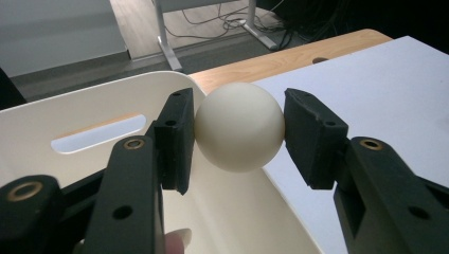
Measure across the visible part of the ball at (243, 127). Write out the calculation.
Physical size ≈ 4.3 cm
Edges: (196, 127), (284, 127)
Size in the image = 284 - 196 = 88 px
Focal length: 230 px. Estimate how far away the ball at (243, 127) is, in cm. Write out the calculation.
Depth = focal length × physical size / size in the image = 230 × 4.3 / 88 = 11.2 cm
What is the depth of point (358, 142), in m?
0.078
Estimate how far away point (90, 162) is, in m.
0.230
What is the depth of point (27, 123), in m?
0.180
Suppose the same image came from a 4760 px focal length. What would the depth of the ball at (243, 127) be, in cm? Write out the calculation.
Depth = focal length × physical size / size in the image = 4760 × 4.3 / 88 = 232.6 cm
